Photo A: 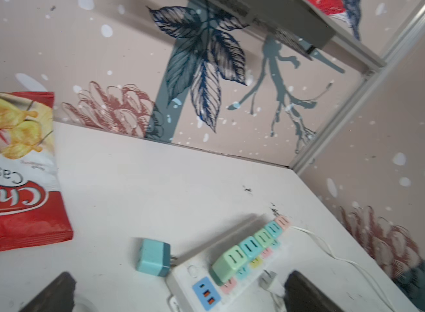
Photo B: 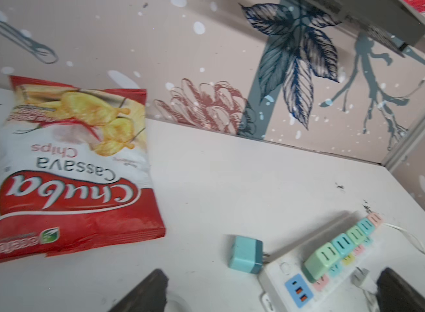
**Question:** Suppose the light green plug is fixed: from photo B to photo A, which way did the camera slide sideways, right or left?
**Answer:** right

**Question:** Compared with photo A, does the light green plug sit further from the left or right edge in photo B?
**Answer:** left

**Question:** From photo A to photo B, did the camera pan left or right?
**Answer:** left

